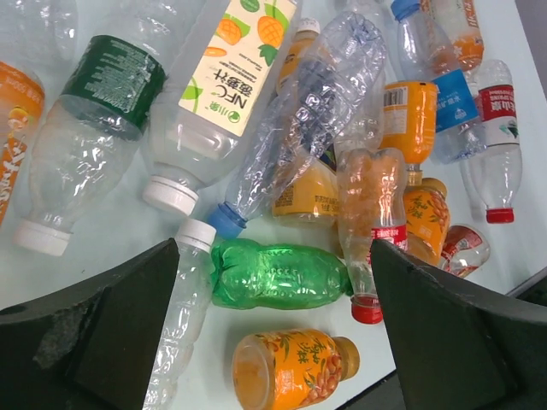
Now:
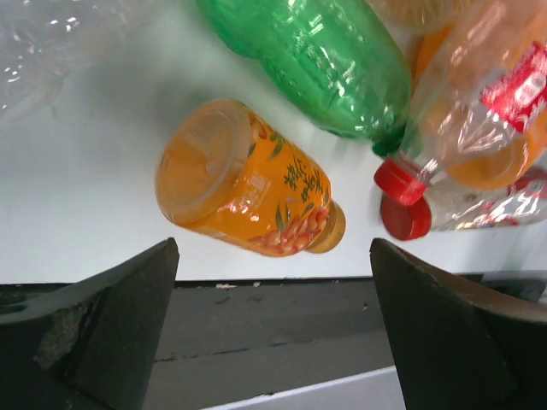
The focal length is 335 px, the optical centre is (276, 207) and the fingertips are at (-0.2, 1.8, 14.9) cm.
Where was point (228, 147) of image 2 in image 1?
[261, 362]
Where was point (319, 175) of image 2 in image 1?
[318, 340]
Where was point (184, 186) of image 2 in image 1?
[253, 394]
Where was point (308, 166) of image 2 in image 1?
[309, 341]
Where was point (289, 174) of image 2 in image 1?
[300, 356]
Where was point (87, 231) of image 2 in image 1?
out of view
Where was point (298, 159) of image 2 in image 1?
[301, 342]
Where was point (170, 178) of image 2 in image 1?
[244, 389]
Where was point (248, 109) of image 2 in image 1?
[262, 338]
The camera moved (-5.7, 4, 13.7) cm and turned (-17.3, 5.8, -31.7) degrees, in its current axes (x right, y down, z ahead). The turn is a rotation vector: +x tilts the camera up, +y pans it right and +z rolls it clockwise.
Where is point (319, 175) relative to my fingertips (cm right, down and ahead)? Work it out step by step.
Match in image 1: (318, 340)
Lens distortion: small
Without the rotation = (318, 340) rotated by (17.3, -5.8, 31.7) degrees = (239, 230)
Disparity in x = 239 − 319 = -80 px
Pixels from centre = 239 − 276 = -37 px
Depth = (focal length × move right − pixels from centre × move ahead) / disparity = (335 × (-5.7) − (-37) × 13.7) / (-80) = (-1909.5 − (-506.9)) / (-80) = -1402.6 / (-80) = 17.5 cm
Right of the camera = (x − centre x) × depth / focal length = (319 − 276) × 17.5 / 335 = 2.2 cm
Down from the camera = (y − centre y) × depth / focal length = (175 − 207) × 17.5 / 335 = -1.7 cm
From the fingertips = (right, down, depth) − fingertips = (2.2, -1.7, 17.5) − (-0.2, 1.8, 14.9) = (2.4, -3.5, 2.6) cm
Would closing now pinch that exact spot? no
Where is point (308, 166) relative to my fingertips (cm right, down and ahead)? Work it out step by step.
Match in image 1: (309, 341)
Lens distortion: small
Without the rotation = (309, 341) rotated by (17.3, -5.8, 31.7) degrees = (231, 227)
Disparity in x = 231 − 308 = -77 px
Pixels from centre = 231 − 276 = -45 px
Depth = (focal length × move right − pixels from centre × move ahead) / disparity = (335 × (-5.7) − (-45) × 13.7) / (-77) = (-1909.5 − (-616.5)) / (-77) = -1293 / (-77) = 16.8 cm
Right of the camera = (x − centre x) × depth / focal length = (308 − 276) × 16.8 / 335 = 1.6 cm
Down from the camera = (y − centre y) × depth / focal length = (166 − 207) × 16.8 / 335 = -2.1 cm
From the fingertips = (right, down, depth) − fingertips = (1.6, -2.1, 16.8) − (-0.2, 1.8, 14.9) = (1.8, -3.9, 1.9) cm
Would closing now pinch that exact spot? no
